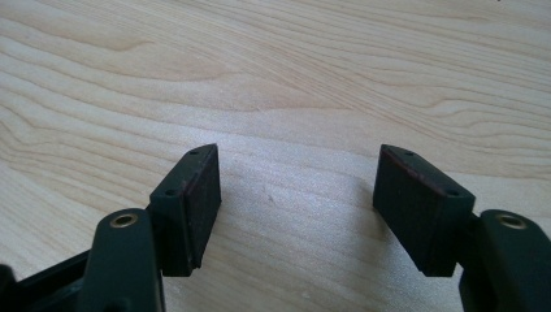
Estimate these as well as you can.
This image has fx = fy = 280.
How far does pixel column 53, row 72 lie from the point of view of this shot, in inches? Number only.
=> 5.7
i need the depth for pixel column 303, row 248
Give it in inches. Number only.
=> 4.1
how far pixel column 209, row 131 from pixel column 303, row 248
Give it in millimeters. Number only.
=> 65
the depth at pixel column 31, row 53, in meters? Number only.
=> 0.150
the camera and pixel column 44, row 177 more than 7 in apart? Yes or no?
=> no
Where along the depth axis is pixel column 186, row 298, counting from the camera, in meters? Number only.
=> 0.096
